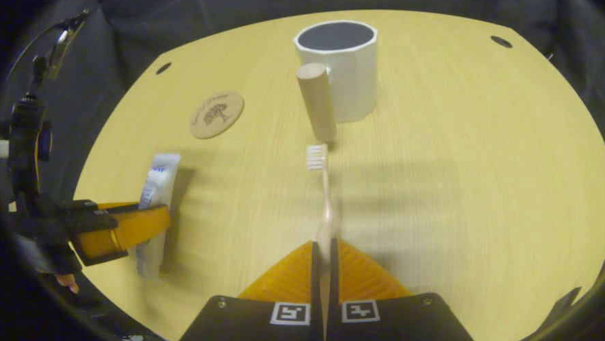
I'd like to know which is nearer the camera: the cup at column 344, row 68 or the coaster at column 216, row 114.
=> cup
I'd like to know which is nearer the camera: pixel column 462, row 25 or pixel column 311, row 213.
=> pixel column 311, row 213
I'd like to know which is nearer the camera: pixel column 425, row 192 or pixel column 281, row 124.
=> pixel column 425, row 192
I'd like to know which is nearer the camera: the tube at column 158, row 191 or pixel column 183, row 155.
=> tube at column 158, row 191
